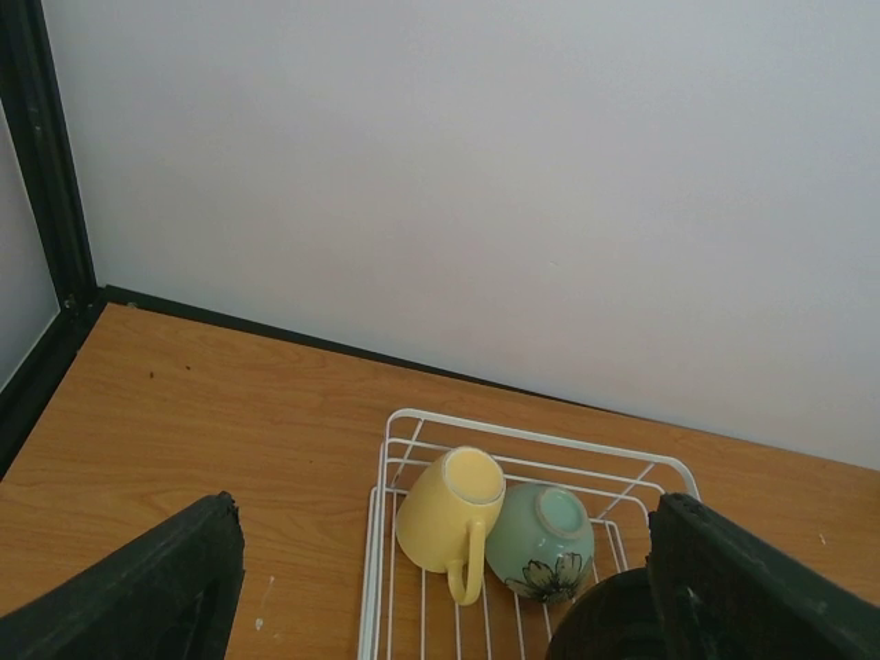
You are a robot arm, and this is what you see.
Question: Tool tip moves 500 mm along its heading. Still short of the pale mint bowl at 539,543 afterwards? (Y/N)
Answer: N

Question: Please report the left/right offset of the pale mint bowl at 539,543 from the gripper. [millimetres] Use signs: + is right.
Answer: 90

Question: Along the approach direction, how far is the yellow cup at 447,514 past the fingertips? [millimetres]
Answer: 263

Question: From the jaws, how far left or right is the yellow cup at 447,514? [millimetres] Positive means right.
Answer: 5

